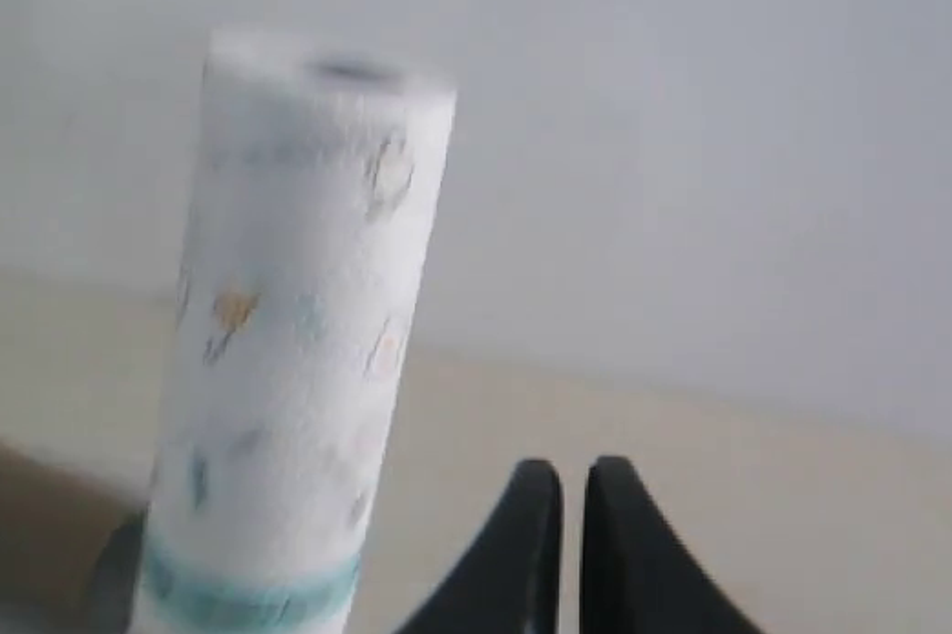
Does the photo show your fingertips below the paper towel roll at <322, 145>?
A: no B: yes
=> B: yes
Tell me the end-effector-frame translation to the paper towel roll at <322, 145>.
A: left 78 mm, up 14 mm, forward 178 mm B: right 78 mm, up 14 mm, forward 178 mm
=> A: left 78 mm, up 14 mm, forward 178 mm
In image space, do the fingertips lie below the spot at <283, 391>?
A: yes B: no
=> A: yes
